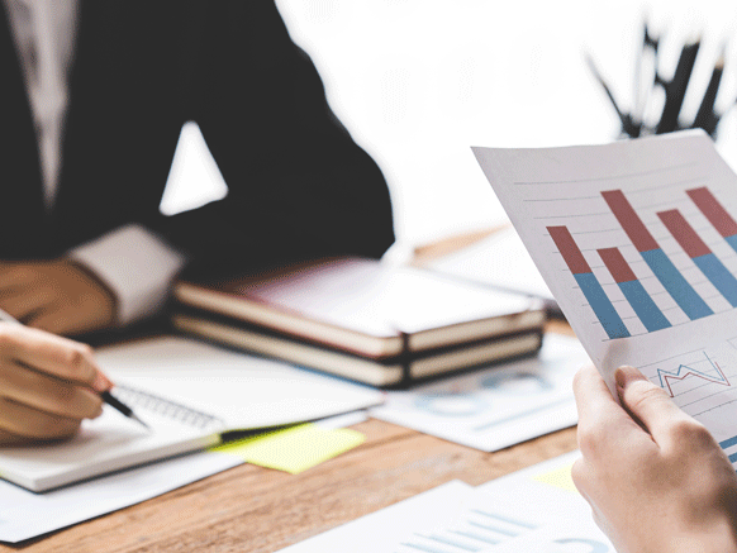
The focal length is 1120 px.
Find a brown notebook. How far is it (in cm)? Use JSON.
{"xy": [364, 319], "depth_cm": 70.7}
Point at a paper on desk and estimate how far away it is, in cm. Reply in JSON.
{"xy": [497, 400], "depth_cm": 67.6}
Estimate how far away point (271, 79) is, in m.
0.997
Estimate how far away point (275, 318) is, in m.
0.737
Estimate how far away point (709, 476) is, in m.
0.409
